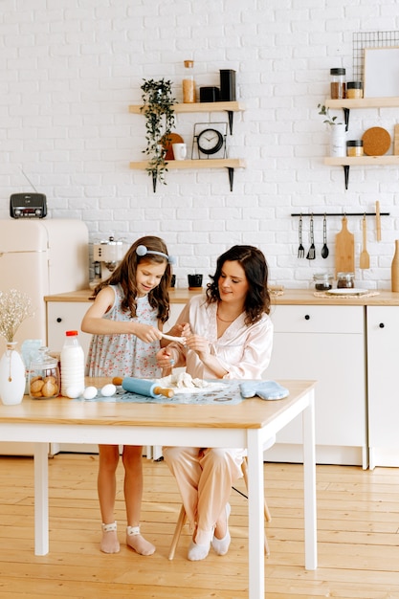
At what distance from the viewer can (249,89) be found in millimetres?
5637

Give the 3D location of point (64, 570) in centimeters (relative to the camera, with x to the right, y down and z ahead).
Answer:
(-52, 104, 362)

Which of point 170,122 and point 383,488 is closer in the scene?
point 383,488

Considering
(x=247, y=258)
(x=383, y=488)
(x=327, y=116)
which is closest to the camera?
(x=247, y=258)

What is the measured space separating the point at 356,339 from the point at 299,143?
4.31 feet

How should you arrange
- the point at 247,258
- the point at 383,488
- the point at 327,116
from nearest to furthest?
1. the point at 247,258
2. the point at 383,488
3. the point at 327,116

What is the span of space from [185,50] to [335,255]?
60.6 inches

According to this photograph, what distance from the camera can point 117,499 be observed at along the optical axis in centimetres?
456

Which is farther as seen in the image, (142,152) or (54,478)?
(142,152)

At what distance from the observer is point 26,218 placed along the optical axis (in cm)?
578

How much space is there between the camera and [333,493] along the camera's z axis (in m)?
4.62

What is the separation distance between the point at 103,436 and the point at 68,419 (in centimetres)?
12

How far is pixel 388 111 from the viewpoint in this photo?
547cm

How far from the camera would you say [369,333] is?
4.98 m

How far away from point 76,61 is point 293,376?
7.96ft

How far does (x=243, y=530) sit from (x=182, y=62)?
2.99 meters

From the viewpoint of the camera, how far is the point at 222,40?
566 cm

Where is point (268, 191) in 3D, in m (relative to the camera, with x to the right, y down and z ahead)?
(0.41, -0.65, 5.68)

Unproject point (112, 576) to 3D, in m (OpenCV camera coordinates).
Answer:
(-0.33, 1.04, 3.54)

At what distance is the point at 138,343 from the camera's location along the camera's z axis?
3861 mm

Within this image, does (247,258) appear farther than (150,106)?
No

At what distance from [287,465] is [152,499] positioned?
0.97 m

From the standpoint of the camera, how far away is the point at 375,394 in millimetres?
4996
